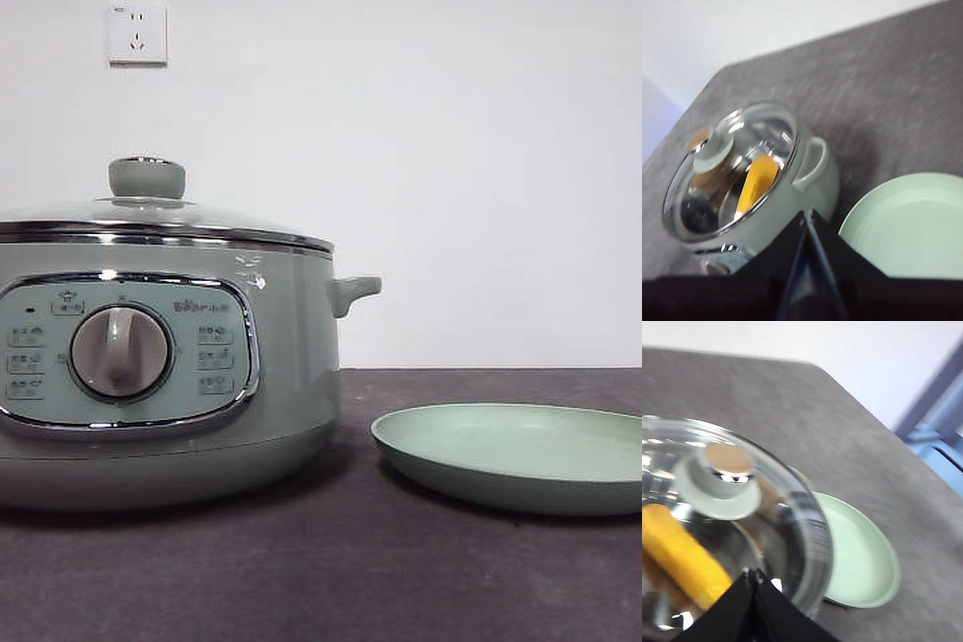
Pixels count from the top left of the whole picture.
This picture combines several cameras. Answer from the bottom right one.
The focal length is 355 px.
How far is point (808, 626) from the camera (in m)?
0.088
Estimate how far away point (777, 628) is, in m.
0.087
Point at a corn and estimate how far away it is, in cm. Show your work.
Pixel: (680, 554)
Edge pixels: (662, 569), (694, 538)
Apparent size = sqrt((694 - 662)^2 + (569 - 538)^2) = 45 px
Physical size ≈ 3.8 cm
Distance = focal length * physical size / apparent size = 355 * 3.8 / 45 = 30.0 cm
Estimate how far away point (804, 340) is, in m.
1.008
